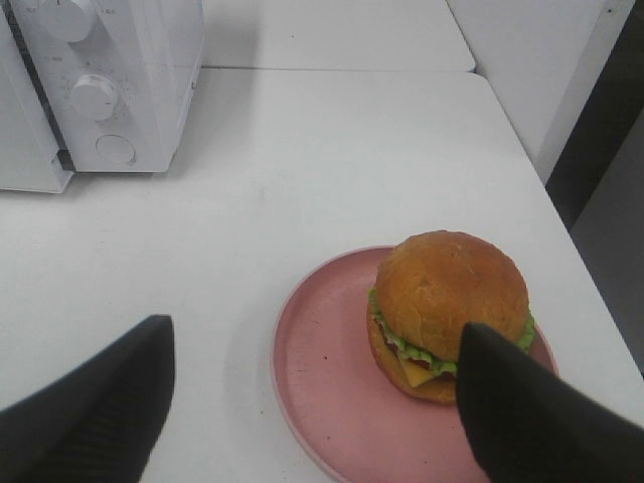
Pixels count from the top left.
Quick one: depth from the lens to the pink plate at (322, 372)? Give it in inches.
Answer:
Roughly 15 in
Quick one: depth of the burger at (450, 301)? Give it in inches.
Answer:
Roughly 12 in
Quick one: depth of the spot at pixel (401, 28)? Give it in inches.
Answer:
Roughly 30 in
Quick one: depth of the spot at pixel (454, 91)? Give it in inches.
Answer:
Roughly 26 in
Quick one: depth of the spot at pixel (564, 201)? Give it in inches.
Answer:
Roughly 46 in
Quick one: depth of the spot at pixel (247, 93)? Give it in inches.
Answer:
Roughly 25 in
